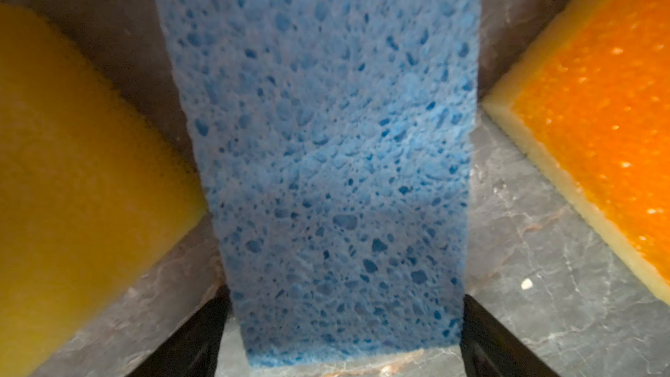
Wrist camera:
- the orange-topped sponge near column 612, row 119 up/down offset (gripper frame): up: 6.9 cm
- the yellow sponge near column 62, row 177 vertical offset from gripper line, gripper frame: up: 6.2 cm
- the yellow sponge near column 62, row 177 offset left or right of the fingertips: left: 5.9 cm
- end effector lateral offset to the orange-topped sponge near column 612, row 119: right: 6.8 cm
